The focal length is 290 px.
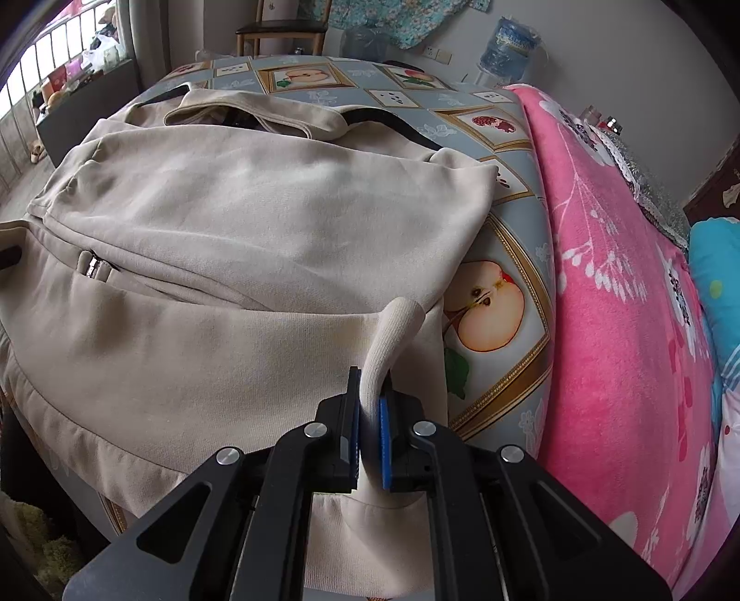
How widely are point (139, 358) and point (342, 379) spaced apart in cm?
11.0

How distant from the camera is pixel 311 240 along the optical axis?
16.1 cm

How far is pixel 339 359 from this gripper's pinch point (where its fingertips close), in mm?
19

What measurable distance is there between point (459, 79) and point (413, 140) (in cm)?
179.1

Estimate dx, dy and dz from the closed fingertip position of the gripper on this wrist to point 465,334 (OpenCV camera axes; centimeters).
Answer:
(5.8, -1.9, 3.7)

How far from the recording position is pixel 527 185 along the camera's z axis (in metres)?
0.245

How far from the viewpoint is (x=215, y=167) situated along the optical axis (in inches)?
7.25

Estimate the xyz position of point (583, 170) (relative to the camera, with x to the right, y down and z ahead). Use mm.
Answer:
(325, -205, 304)

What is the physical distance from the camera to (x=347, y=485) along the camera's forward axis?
0.214 feet

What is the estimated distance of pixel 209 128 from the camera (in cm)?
19.8

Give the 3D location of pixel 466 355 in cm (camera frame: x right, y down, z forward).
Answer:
(5.8, 2.9, 16.1)

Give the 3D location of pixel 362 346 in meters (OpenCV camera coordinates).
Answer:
(-0.003, 0.020, 0.137)

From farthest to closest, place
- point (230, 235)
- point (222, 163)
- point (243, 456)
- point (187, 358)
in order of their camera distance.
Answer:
point (222, 163)
point (230, 235)
point (187, 358)
point (243, 456)

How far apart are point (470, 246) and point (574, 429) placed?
0.161m

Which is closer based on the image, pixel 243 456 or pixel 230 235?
pixel 243 456

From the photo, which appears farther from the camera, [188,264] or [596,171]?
[596,171]

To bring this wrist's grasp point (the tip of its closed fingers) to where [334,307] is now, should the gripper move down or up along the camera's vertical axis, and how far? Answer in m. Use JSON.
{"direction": "up", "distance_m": 0.036}

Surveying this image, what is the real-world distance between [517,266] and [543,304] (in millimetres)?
34

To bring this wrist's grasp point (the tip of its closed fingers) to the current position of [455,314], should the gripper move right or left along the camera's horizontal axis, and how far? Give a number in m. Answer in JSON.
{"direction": "right", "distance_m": 0.053}

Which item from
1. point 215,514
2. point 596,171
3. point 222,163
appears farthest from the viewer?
point 596,171

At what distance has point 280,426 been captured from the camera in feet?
0.390

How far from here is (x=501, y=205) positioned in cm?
22.2

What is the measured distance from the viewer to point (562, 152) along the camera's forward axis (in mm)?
317

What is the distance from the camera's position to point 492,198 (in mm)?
211

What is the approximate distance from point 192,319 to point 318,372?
0.232 ft

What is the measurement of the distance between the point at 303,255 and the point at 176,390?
100 millimetres
